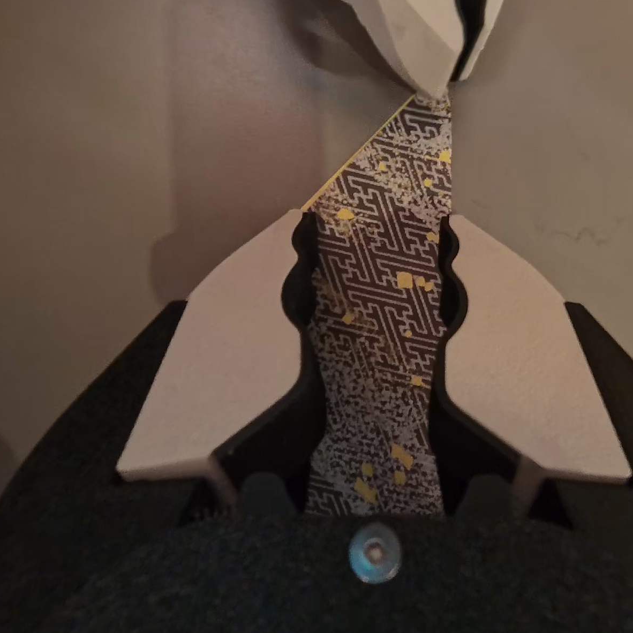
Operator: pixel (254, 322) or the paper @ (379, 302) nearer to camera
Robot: The closer one is pixel (254, 322).
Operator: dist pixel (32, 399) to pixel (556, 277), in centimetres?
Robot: Close to 18.3 cm.
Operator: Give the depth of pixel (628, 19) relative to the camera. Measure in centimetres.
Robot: Estimated at 11.7 cm.
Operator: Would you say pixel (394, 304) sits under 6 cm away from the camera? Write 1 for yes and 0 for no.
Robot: 0
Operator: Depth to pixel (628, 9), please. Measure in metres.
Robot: Its depth is about 0.117 m.
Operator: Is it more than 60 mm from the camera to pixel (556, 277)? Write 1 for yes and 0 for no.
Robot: 1
